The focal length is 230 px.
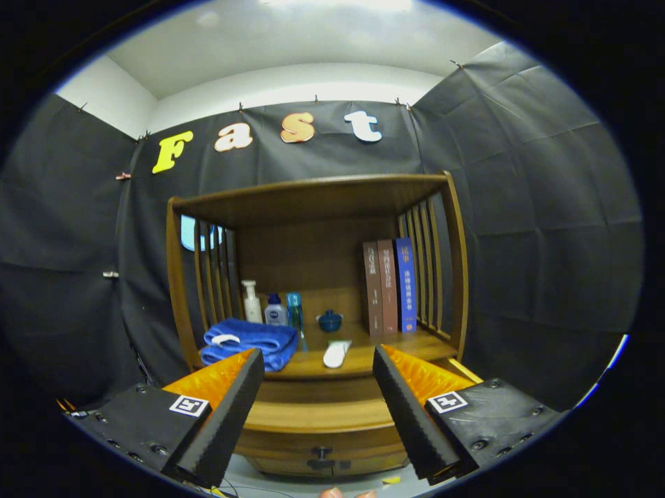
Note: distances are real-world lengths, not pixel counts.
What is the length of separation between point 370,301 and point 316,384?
0.258m

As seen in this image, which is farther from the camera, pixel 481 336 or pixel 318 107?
pixel 318 107

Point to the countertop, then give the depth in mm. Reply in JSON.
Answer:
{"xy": [366, 359], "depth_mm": 391}

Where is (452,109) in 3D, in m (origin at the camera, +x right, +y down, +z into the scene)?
(0.665, -0.872, 0.865)

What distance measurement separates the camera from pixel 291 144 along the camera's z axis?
3.609ft

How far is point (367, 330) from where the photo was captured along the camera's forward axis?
1.807ft

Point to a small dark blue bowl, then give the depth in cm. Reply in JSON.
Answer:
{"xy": [330, 321], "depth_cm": 56.4}

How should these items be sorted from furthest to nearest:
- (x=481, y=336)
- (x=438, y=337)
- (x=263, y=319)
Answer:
1. (x=481, y=336)
2. (x=263, y=319)
3. (x=438, y=337)

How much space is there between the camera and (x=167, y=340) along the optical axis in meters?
0.902

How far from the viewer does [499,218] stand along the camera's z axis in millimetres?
720

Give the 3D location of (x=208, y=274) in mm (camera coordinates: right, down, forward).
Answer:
(-298, 69, 484)

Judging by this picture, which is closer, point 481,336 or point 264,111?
point 481,336

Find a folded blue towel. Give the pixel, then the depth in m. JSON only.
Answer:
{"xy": [251, 342], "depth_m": 0.380}

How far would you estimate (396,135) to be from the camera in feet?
3.781

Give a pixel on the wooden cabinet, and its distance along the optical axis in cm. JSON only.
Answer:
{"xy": [455, 277], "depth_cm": 36.4}

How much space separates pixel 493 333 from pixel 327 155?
4.109 feet

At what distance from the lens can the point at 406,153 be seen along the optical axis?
44.17 inches

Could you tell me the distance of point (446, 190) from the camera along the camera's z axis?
0.376 m

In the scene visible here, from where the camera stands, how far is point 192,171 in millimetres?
1046

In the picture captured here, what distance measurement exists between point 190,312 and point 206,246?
70.3cm

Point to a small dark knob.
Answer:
(321, 454)

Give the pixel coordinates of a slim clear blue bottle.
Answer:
(294, 309)

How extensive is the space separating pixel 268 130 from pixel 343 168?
543 mm
